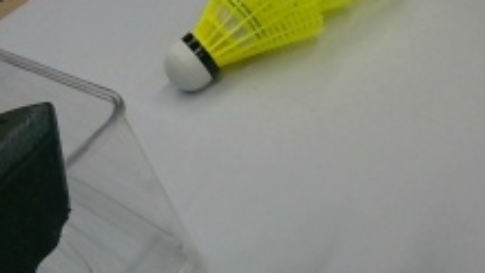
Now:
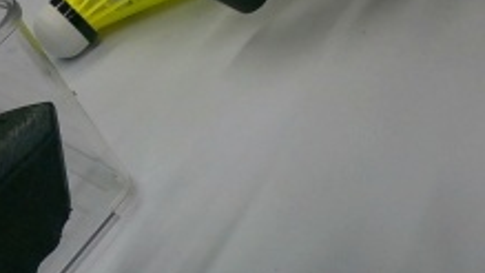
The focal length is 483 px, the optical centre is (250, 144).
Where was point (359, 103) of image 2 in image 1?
[417, 186]
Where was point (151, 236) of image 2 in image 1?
out of view
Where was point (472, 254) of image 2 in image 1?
out of view
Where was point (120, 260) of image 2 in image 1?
out of view
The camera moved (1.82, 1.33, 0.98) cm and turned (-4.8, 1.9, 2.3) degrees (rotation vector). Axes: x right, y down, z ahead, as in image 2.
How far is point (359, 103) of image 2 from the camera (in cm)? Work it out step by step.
Match in image 1: (417, 186)
Lens distortion: small
With the camera's turn undone = (417, 186) rotated by (4.8, -1.9, -2.3) degrees = (399, 139)
Disparity in x = 399 - 359 = 40 px
Pixels from centre = 399 - 250 = 149 px
Depth = (focal length * move right - pixels from centre * move ahead) / disparity = (483 * 1.82 - 149 * 0.98) / 40 = (879.06 - 146.02) / 40 = 733.04 / 40 = 18.3 cm
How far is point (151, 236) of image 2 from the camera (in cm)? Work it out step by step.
Match in image 1: out of view, so can't triangulate
Depth: about 16.2 cm
